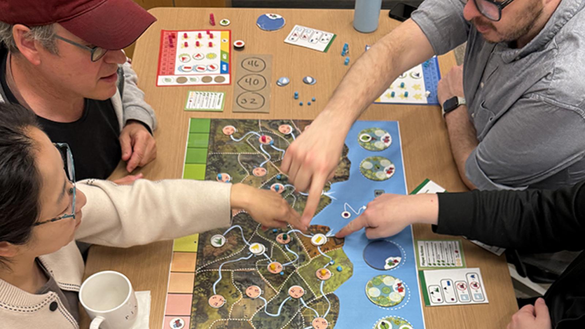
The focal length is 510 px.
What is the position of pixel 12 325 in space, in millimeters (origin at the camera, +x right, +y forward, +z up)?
(-542, 978, -312)

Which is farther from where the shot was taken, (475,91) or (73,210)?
(475,91)

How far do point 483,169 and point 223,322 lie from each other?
2.57 feet

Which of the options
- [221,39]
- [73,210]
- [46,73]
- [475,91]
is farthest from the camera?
[221,39]

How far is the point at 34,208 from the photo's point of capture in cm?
91

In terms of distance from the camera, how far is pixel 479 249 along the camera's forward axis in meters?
1.32

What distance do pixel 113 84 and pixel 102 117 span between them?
158mm

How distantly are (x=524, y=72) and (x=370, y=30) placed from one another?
706 mm

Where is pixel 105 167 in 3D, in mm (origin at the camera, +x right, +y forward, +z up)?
(-535, 1449, -9)

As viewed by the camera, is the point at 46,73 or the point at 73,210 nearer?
the point at 73,210

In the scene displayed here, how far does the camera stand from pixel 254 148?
150 cm

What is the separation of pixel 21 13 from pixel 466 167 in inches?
46.0

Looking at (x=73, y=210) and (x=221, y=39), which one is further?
(x=221, y=39)

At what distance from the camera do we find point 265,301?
4.00ft

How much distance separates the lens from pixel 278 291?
1234 millimetres

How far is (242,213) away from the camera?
1.37m

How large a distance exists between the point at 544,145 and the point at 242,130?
0.83 metres

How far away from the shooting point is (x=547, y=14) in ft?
4.09

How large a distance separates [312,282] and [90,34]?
793 mm

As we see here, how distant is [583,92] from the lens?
114cm

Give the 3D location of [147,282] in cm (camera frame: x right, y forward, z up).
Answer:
(-36, 124, -29)

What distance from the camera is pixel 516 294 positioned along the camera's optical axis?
1.90m

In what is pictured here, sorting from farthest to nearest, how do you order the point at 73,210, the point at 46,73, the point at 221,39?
the point at 221,39
the point at 46,73
the point at 73,210
